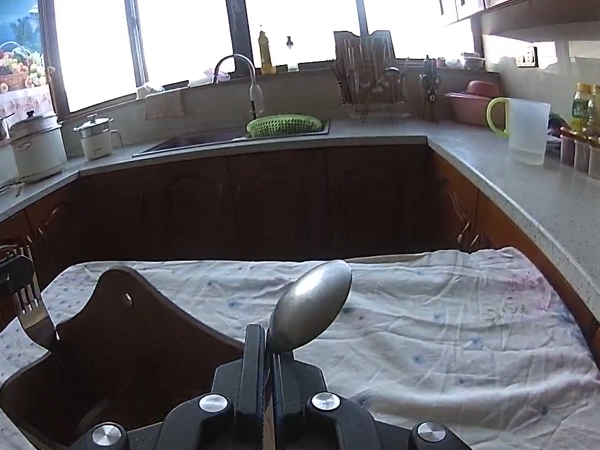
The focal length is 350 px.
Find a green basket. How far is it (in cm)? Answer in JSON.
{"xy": [287, 124], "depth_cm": 123.2}
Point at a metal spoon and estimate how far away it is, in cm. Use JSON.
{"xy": [309, 304], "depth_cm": 10.8}
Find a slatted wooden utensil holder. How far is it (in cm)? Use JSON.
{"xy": [135, 355], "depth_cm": 16.4}
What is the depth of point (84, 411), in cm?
17.7
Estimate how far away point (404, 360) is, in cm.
30.1
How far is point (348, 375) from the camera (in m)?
0.299
